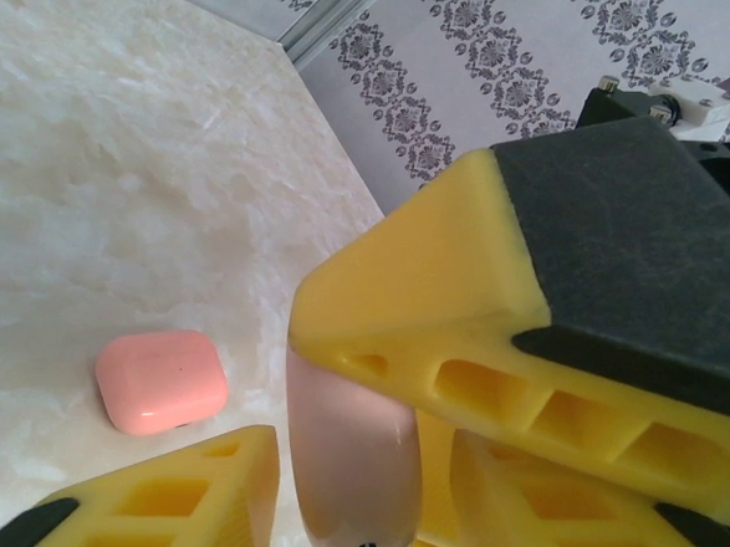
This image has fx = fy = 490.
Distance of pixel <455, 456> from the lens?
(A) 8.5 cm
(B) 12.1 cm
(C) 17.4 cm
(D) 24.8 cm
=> A
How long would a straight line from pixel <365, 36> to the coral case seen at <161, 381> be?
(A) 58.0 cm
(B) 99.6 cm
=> A
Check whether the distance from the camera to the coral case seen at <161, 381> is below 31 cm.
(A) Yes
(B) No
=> A
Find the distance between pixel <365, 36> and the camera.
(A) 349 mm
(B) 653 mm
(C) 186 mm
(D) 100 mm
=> B
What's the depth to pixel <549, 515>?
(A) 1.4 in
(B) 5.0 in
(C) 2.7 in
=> C
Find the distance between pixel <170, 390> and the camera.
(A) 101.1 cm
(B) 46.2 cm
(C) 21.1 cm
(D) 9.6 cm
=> C
